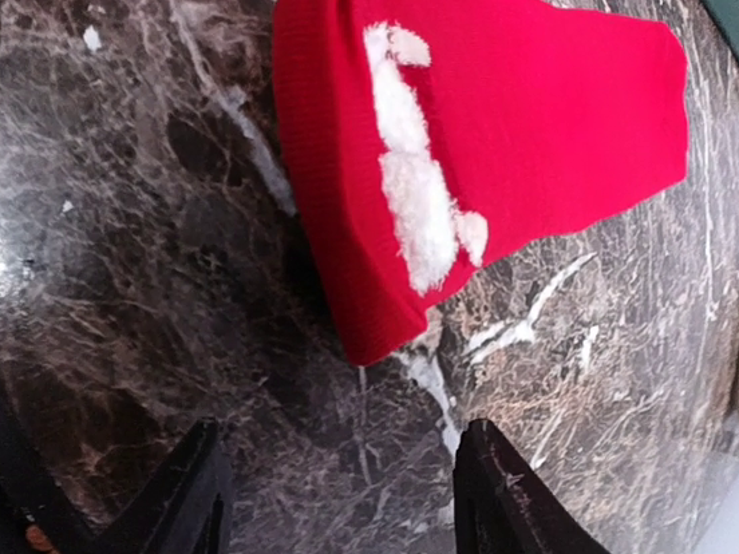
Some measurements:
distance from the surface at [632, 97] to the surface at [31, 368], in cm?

About 21.6 cm apart.

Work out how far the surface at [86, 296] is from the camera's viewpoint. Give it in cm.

Around 7.6 cm.

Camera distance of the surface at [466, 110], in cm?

Its depth is about 10.9 cm.

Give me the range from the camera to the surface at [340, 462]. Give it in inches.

4.4 in, roughly.

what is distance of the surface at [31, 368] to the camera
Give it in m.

About 0.071 m.

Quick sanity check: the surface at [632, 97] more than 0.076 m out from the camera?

yes

